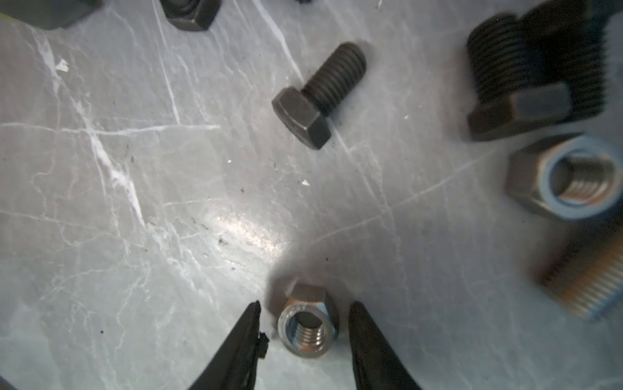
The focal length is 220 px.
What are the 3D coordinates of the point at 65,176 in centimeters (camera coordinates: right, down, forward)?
(-12.9, -0.6, 11.8)

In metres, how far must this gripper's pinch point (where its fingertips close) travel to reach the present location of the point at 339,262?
0.026

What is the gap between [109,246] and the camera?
11.8 cm

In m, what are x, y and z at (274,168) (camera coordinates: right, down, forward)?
(-0.013, -0.008, 0.096)

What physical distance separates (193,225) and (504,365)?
0.145 meters

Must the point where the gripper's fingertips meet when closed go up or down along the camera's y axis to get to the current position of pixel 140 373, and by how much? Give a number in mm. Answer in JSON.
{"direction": "down", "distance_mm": 47}

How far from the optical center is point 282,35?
0.090 meters

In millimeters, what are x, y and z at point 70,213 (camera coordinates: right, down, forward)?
(-129, 13, 120)

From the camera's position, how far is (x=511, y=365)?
0.087 meters

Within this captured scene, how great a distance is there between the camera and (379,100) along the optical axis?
8.6cm

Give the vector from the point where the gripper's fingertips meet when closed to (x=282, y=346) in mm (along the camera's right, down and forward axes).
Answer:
(-10, 21, 11)

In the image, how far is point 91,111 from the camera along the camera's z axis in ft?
0.363

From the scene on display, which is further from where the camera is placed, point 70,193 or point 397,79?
point 70,193

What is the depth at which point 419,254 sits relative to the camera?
8.9cm

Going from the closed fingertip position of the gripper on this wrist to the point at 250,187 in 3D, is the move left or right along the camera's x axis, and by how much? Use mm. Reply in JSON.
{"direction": "left", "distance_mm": 23}

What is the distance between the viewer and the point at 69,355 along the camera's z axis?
0.432ft

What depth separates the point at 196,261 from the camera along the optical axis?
0.109 m

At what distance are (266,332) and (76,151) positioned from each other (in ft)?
0.433

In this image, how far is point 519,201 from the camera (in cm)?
7.9

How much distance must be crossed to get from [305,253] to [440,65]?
8.7 cm

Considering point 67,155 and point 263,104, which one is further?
point 67,155

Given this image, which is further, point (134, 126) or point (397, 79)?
point (134, 126)

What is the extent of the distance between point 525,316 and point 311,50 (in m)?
0.129

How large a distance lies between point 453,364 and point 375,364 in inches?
2.18
